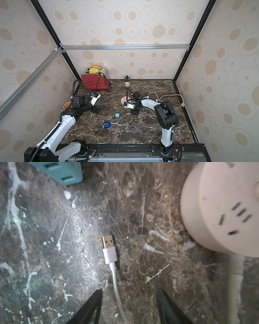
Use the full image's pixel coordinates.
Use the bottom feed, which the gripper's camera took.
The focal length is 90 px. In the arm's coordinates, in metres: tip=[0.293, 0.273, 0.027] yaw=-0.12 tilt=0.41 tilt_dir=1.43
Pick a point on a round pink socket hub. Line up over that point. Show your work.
Round pink socket hub: pixel (224, 208)
Where the gripper would land: (129, 287)
Offset right in the image ≈ 0.074 m
Offset up in the image ≈ 0.078 m
Image right, in the arm's axes = (cos(yaw), sin(yaw)) = (cos(-0.12), sin(-0.12)) = (0.993, -0.120)
Image up, in the arm's axes = (-sin(yaw), cos(yaw)) = (0.120, 0.993)
Move = offset right * image right + offset up * image up = 0.074 * (0.993, -0.120) + 0.078 * (0.120, 0.993) = (0.083, 0.069) m
New position = tip + move = (0.293, 0.273) + (0.083, 0.069) = (0.376, 0.342) m
Distance to move = sqrt(0.083^2 + 0.069^2) = 0.108 m
Lined up before moving (within 0.02 m)? 0.108 >= 0.02, so no
